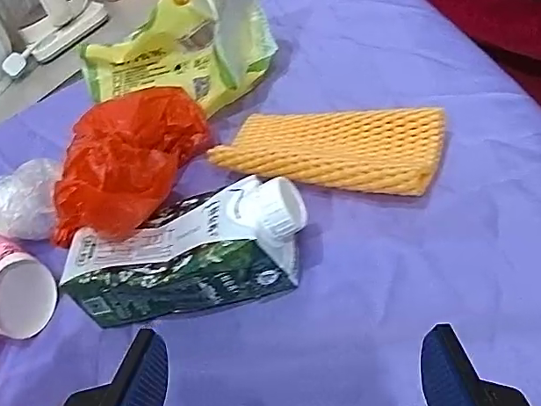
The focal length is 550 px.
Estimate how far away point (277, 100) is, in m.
0.398
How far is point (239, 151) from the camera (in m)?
0.328
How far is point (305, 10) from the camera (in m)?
0.489
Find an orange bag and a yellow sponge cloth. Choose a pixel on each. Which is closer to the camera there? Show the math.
Orange bag: pixel (112, 188), depth: about 26.1 cm
Yellow sponge cloth: pixel (380, 152), depth: about 30.7 cm
Compare the depths: 26.1 < 30.7
Closer to the camera: orange bag
